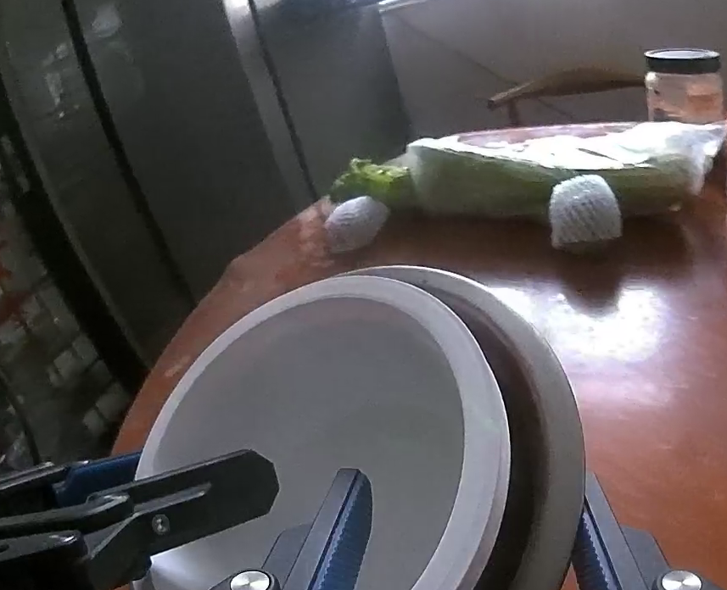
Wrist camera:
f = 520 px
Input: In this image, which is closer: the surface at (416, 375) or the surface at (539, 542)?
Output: The surface at (539, 542)
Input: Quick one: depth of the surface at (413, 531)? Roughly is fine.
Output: ~13 centimeters
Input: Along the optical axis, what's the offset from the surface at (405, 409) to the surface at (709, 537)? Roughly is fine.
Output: ~4 centimeters
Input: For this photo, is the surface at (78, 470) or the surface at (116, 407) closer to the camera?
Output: The surface at (78, 470)
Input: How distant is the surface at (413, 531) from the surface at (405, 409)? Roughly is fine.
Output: ~4 centimeters
